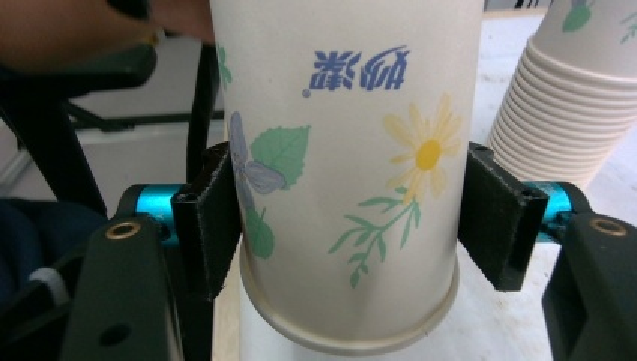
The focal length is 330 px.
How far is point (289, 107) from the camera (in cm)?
6.7
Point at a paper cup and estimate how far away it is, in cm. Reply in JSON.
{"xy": [347, 72], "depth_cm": 6.2}
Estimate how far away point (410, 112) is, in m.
0.07
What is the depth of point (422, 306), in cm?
8.8
